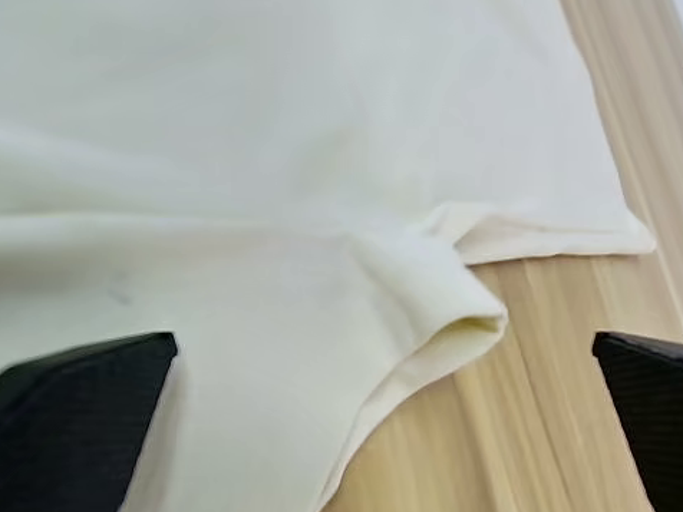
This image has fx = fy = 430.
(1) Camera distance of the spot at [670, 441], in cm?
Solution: 7.0 cm.
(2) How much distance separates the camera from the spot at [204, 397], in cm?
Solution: 10.7 cm.
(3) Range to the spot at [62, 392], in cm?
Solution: 6.4 cm.
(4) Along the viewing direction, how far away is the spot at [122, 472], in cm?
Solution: 7.7 cm.
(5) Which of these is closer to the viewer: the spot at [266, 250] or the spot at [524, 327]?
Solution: The spot at [266, 250].
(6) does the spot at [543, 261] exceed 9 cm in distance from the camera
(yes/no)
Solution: Yes.
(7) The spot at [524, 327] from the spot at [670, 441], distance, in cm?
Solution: 12.4 cm.
